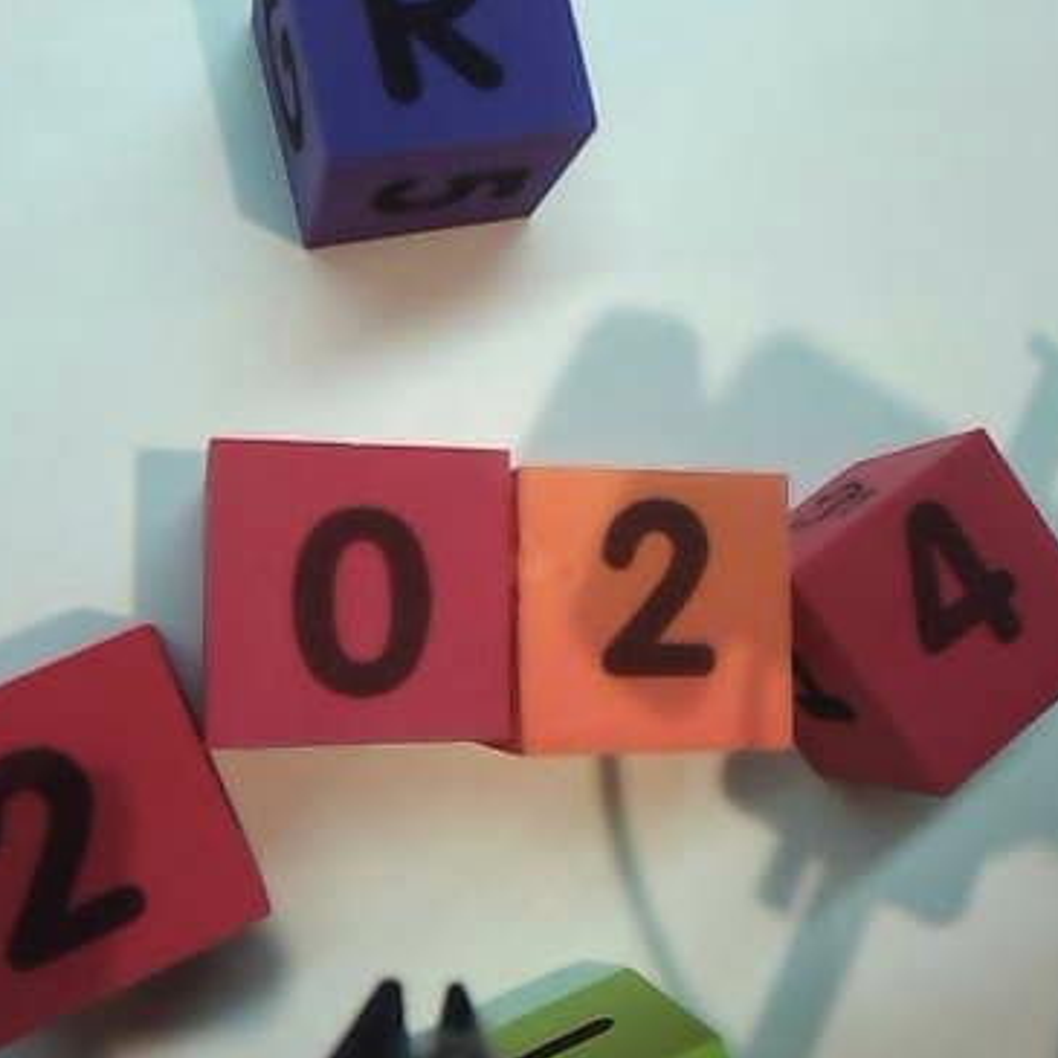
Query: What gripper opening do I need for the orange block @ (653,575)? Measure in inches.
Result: 1.9 inches.
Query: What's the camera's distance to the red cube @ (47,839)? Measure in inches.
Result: 7.9 inches.
